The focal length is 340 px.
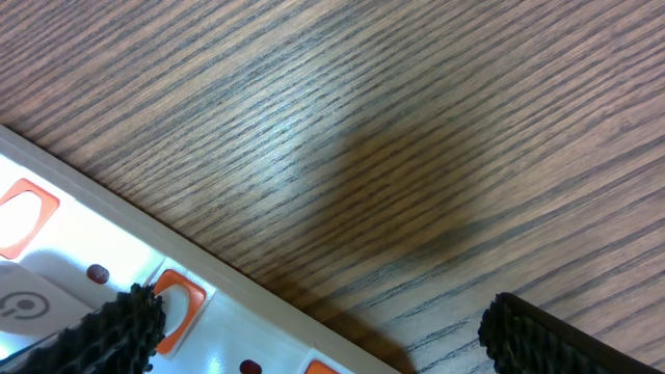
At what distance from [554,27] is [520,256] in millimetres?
77

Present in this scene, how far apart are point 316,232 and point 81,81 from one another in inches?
3.92

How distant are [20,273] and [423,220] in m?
0.118

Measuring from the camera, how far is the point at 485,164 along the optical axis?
0.114 m

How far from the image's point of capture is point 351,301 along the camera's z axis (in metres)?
0.122

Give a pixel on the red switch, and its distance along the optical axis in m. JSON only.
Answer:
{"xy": [179, 297], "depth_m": 0.102}

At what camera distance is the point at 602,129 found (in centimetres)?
11.1

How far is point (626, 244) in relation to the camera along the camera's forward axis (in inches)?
4.51

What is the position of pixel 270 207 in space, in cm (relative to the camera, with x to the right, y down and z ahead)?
(-2.1, 0.8, 12.0)

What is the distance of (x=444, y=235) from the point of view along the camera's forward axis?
118 mm

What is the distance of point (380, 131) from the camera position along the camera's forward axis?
0.378 ft

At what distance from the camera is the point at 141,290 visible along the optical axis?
9.0 centimetres

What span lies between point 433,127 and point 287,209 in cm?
5.8

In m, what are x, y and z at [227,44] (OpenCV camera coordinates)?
(-0.035, -0.048, 0.115)

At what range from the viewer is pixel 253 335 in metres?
0.103
